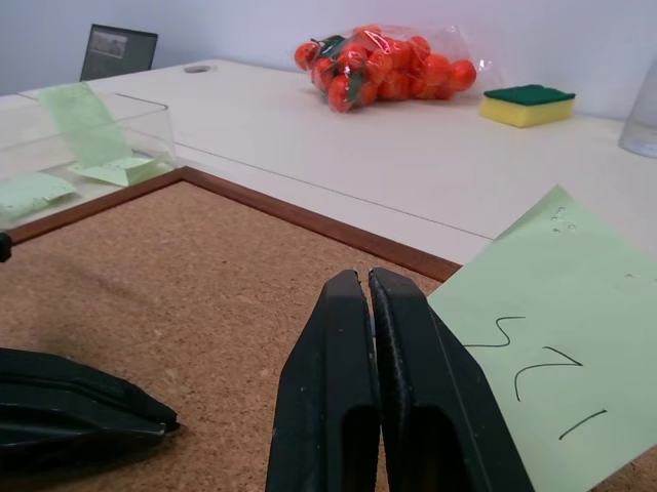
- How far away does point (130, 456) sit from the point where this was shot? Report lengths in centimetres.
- It's roughly 12.8 cm from the lens.
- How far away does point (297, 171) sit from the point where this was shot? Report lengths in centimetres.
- It's roughly 35.3 cm from the lens.
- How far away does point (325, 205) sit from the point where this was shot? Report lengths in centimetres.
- It's roughly 30.3 cm from the lens.
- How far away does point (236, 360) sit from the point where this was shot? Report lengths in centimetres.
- It's roughly 16.1 cm from the lens.
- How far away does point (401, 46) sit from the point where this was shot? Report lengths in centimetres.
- It's roughly 50.8 cm from the lens.
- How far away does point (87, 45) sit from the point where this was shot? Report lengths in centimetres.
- It's roughly 88.9 cm from the lens.
